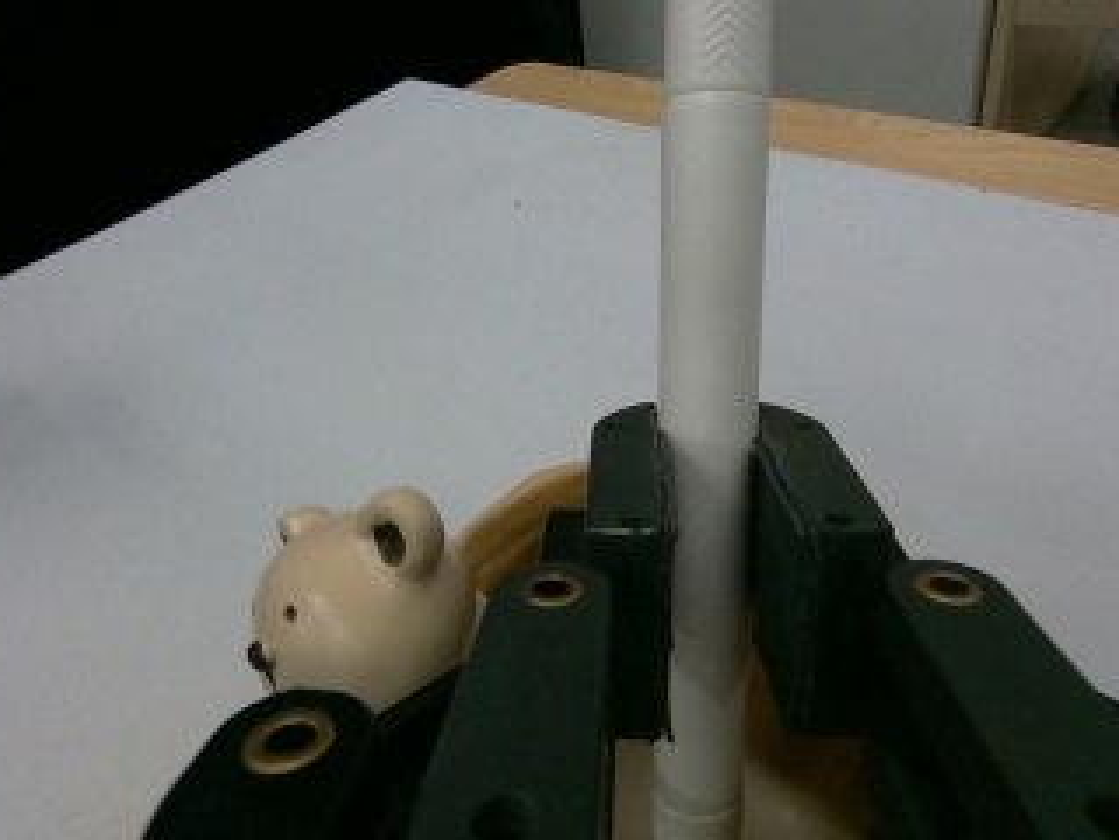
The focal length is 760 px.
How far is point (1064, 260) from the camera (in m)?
0.27
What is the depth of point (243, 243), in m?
0.39
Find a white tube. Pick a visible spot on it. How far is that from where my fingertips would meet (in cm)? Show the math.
Where the fingertips would meet: at (694, 477), depth ≈ 11.2 cm
White tube: at (715, 131), depth ≈ 8.8 cm
Forward = object depth - fingertip depth = 8.8 - 11.2 = -2.4 cm
Right of the fingertips ≈ 0.0 cm
Down from the fingertips ≈ -4.2 cm
Straight-line distance = √(forward² + right² + down²) = √((-2.4)² + 0.0² + (-4.2)²) = 4.8 cm
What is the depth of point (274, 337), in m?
0.32
